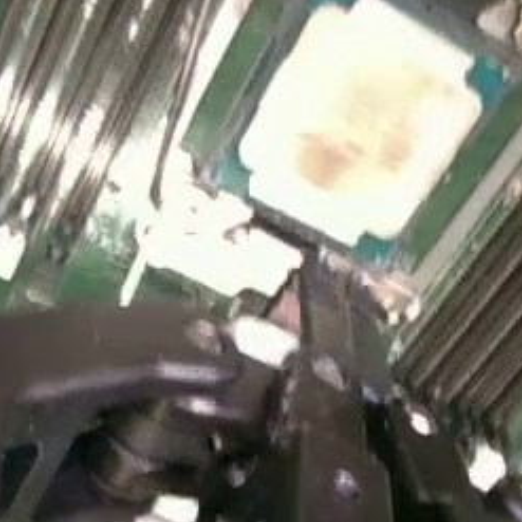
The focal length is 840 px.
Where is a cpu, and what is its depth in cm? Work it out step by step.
Location: (356, 100)
Endpoints: (298, 216), (421, 26)
Size in pixels = √((421 - 298)² + (216 - 26)²) = 226 px
Real size ≈ 4.8 cm
Distance = focal length × real size / size in pixels = 840 × 4.8 / 226 = 17.8 cm
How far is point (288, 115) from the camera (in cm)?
18.1
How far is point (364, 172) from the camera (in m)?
0.187
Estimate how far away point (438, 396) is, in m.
0.225
